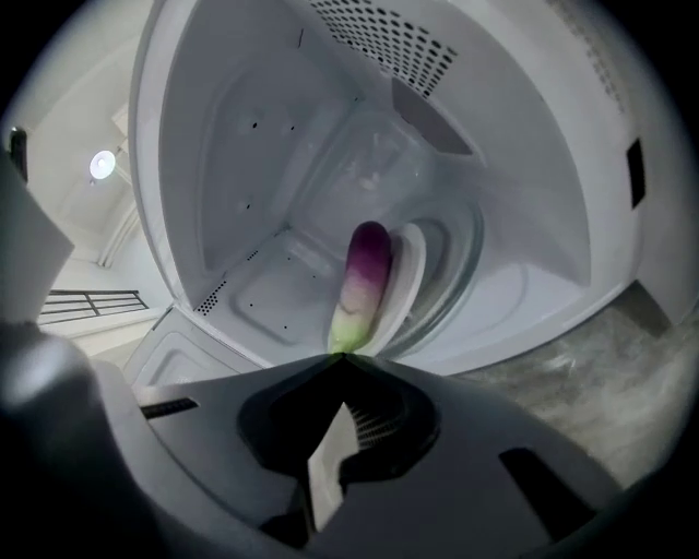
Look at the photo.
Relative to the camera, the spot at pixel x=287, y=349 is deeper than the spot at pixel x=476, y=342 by 0.12m.
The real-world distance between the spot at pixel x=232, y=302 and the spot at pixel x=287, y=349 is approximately 0.09m.
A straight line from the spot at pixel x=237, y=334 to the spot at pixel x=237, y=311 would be 0.03m long.
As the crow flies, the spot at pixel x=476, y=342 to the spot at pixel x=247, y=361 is 0.22m.
